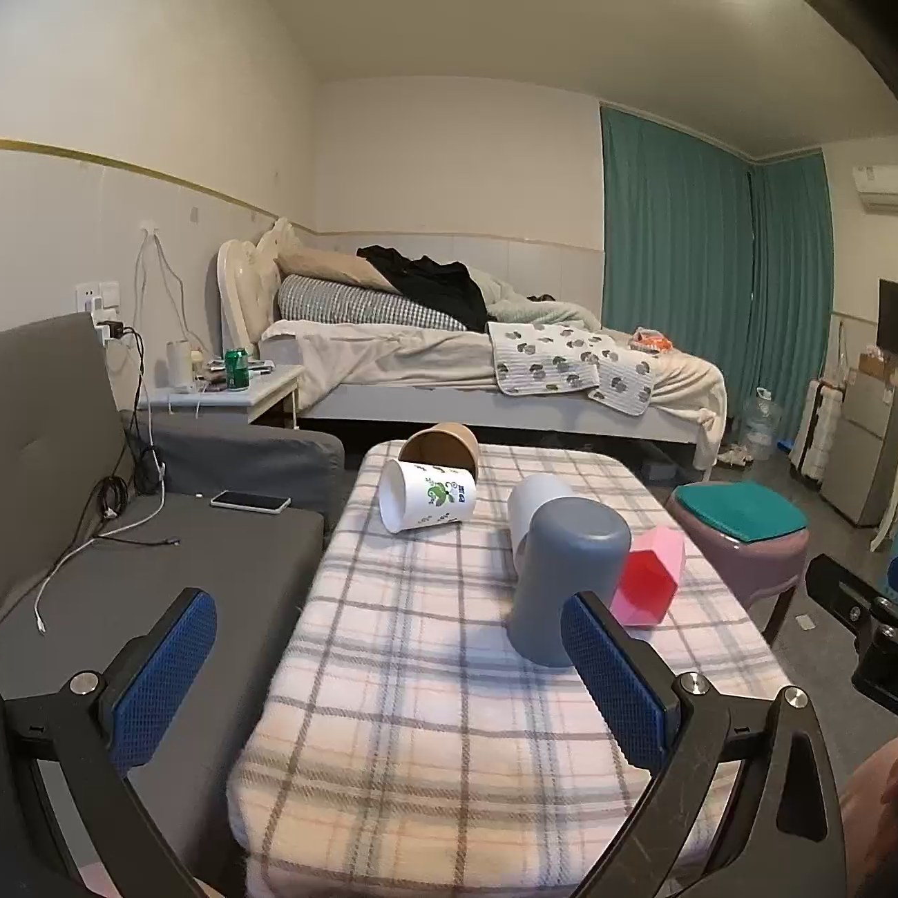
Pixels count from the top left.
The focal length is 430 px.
Q: Depth-wise, the brown paper cup located at (x=446, y=444) or the phone: which comes first?
A: the brown paper cup
Q: depth from camera for the white cup located at (x=416, y=494)
A: approximately 0.387 m
Q: From where this photo was taken, how far away is the teal cushion located at (x=749, y=512)?
A: approximately 0.527 m
Q: I'm about to grab the white cup located at (x=416, y=494). How wide is it?
A: approximately 0.058 m
Q: How big is the white cup located at (x=416, y=494) along its longest side?
A: approximately 0.099 m
